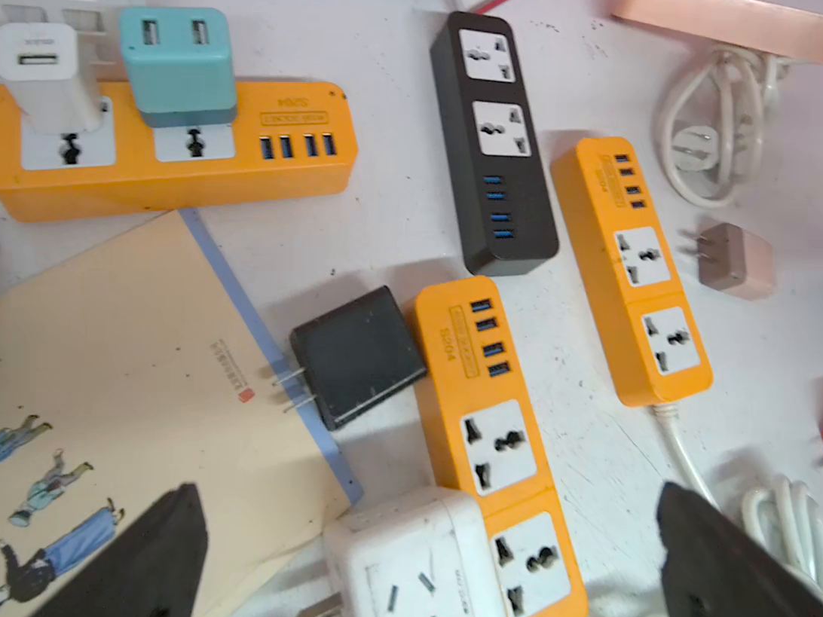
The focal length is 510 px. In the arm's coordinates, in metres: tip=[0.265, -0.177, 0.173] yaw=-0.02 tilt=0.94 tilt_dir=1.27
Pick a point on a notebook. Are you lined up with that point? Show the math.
Notebook: at (51, 400)
Going straight down, the gripper lands at: (301, 491)
Offset right in the image ≈ -0.107 m
Offset up in the image ≈ 0.034 m
Image right, in the arm's axes = (cos(yaw), sin(yaw)) = (cos(-0.02), sin(-0.02)) = (1.000, -0.020)
Image up, in the arm's axes = (-sin(yaw), cos(yaw)) = (0.020, 1.000)
Move = offset right × image right + offset up × image up = -0.107 × (1.000, -0.020) + 0.034 × (0.020, 1.000) = (-0.106, 0.036) m
Target = tip + move = (0.265, -0.177) + (-0.106, 0.036) = (0.159, -0.141) m
Length of the move = √((-0.106)² + 0.036²) = 0.112 m
Lined up (within 0.02 m)? 0.112 ≥ 0.02, so no
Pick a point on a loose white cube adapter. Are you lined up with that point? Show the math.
Loose white cube adapter: at (419, 578)
Going straight down, the gripper lands at: (301, 491)
Offset right in the image ≈ 0.040 m
Offset up in the image ≈ -0.027 m
Image right, in the arm's axes = (cos(yaw), sin(yaw)) = (cos(-0.02), sin(-0.02)) = (1.000, -0.020)
Image up, in the arm's axes = (-sin(yaw), cos(yaw)) = (0.020, 1.000)
Move = offset right × image right + offset up × image up = 0.040 × (1.000, -0.020) + (-0.027) × (0.020, 1.000) = (0.039, -0.028) m
Target = tip + move = (0.265, -0.177) + (0.039, -0.028) = (0.304, -0.205) m
Length of the move = √(0.039² + (-0.028)²) = 0.048 m
Lined up (within 0.02 m)? 0.048 ≥ 0.02, so no
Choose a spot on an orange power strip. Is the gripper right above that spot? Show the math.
Orange power strip: at (168, 172)
Going straight down, the gripper lands at: (301, 491)
Offset right in the image ≈ -0.077 m
Offset up in the image ≈ 0.124 m
Image right, in the arm's axes = (cos(yaw), sin(yaw)) = (cos(-0.02), sin(-0.02)) = (1.000, -0.020)
Image up, in the arm's axes = (-sin(yaw), cos(yaw)) = (0.020, 1.000)
Move = offset right × image right + offset up × image up = -0.077 × (1.000, -0.020) + 0.124 × (0.020, 1.000) = (-0.075, 0.126) m
Target = tip + move = (0.265, -0.177) + (-0.075, 0.126) = (0.190, -0.051) m
Length of the move = √((-0.075)² + 0.126²) = 0.147 m
Lined up (within 0.02 m)? 0.147 ≥ 0.02, so no
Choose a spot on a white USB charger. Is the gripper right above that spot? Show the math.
White USB charger: at (44, 83)
Going straight down, the gripper lands at: (301, 491)
Offset right in the image ≈ -0.120 m
Offset up in the image ≈ 0.136 m
Image right, in the arm's axes = (cos(yaw), sin(yaw)) = (cos(-0.02), sin(-0.02)) = (1.000, -0.020)
Image up, in the arm's axes = (-sin(yaw), cos(yaw)) = (0.020, 1.000)
Move = offset right × image right + offset up × image up = -0.120 × (1.000, -0.020) + 0.136 × (0.020, 1.000) = (-0.117, 0.138) m
Target = tip + move = (0.265, -0.177) + (-0.117, 0.138) = (0.148, -0.039) m
Length of the move = √((-0.117)² + 0.138²) = 0.181 m
Lined up (within 0.02 m)? 0.181 ≥ 0.02, so no
